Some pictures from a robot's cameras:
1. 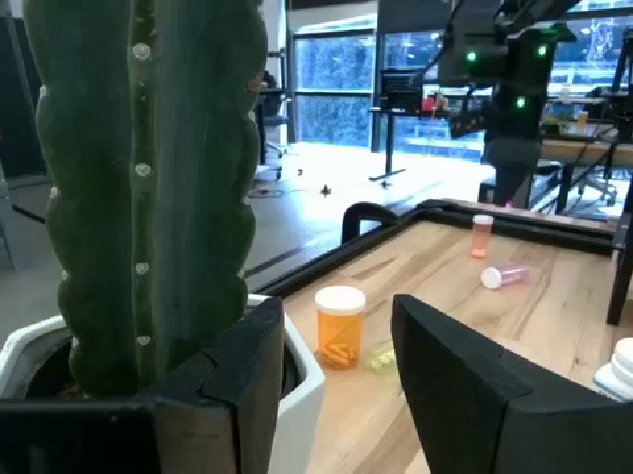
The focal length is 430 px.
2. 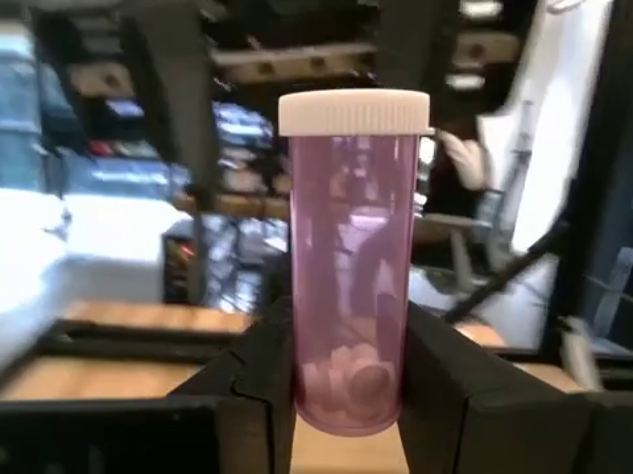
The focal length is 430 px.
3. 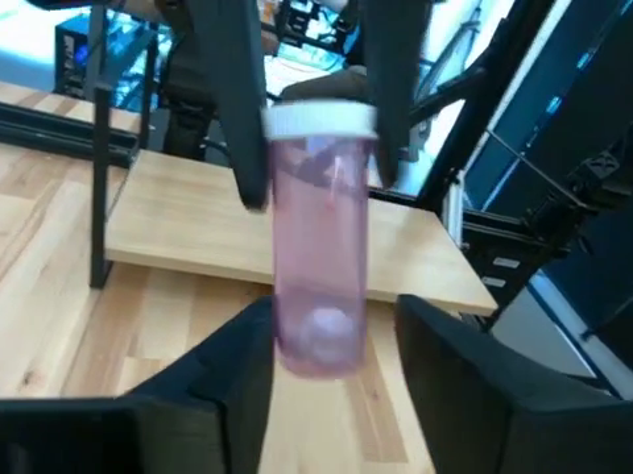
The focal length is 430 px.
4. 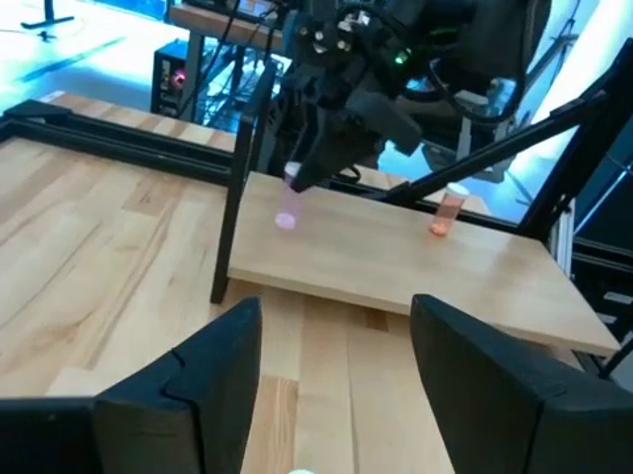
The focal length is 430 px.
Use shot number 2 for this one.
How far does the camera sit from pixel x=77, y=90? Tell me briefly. 0.16 m or so.
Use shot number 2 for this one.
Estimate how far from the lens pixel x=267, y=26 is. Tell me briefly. Its depth is about 0.17 m.
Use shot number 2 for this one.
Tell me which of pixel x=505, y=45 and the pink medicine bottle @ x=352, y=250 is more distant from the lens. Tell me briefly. Looks like pixel x=505, y=45.
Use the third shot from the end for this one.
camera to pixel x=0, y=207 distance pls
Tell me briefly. Somewhere near 3.79 m.
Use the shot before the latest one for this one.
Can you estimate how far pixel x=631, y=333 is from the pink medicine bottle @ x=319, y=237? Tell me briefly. My estimate is 2.40 m.
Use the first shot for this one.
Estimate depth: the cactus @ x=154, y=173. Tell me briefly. Around 0.12 m.
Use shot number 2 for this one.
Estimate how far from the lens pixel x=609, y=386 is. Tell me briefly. It's 0.62 m away.
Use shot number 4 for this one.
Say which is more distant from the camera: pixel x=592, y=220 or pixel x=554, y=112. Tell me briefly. Pixel x=592, y=220 is further.
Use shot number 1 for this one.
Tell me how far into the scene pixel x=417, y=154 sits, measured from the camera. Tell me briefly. Approximately 4.79 m.
